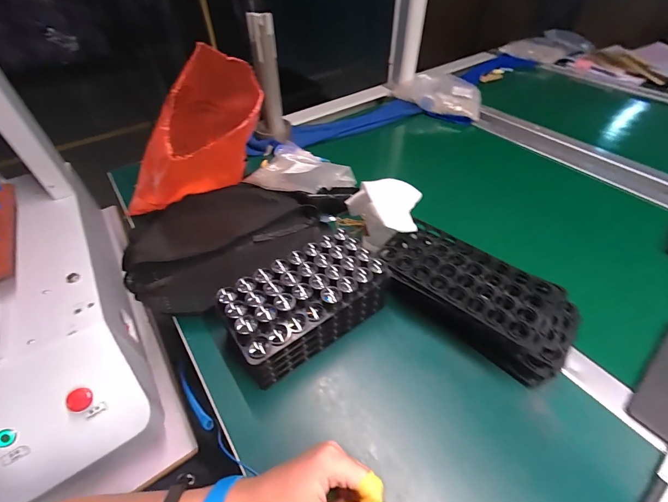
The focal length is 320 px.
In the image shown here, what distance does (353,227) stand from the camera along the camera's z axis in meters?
0.557

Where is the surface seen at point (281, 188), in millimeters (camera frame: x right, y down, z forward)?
(-98, -118, 599)

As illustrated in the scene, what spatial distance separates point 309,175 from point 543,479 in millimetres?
524

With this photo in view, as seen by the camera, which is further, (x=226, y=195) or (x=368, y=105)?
(x=368, y=105)

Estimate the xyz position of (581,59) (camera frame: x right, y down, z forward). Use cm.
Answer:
(78.1, -60.4, 102.5)

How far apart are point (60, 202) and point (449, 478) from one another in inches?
32.75

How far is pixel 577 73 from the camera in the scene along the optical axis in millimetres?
1026

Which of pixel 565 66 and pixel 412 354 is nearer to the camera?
pixel 412 354

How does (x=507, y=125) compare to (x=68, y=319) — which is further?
(x=507, y=125)

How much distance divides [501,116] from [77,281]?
100.4cm

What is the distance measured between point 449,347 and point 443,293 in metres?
0.085

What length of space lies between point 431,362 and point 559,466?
15.2 cm

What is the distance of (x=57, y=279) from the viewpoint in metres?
0.504

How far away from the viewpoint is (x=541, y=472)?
329 mm

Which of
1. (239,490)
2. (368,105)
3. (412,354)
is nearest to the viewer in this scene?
(239,490)

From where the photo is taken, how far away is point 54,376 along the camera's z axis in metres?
0.429

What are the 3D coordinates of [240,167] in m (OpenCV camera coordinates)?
(-0.196, -0.174, 0.667)

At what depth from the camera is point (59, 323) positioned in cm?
45.2

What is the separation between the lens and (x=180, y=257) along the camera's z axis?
482 mm

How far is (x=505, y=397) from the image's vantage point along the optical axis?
37.6 centimetres

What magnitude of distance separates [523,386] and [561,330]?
78 millimetres

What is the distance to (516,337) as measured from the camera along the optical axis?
1.139 ft

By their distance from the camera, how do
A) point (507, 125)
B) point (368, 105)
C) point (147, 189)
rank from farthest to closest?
point (368, 105) → point (507, 125) → point (147, 189)
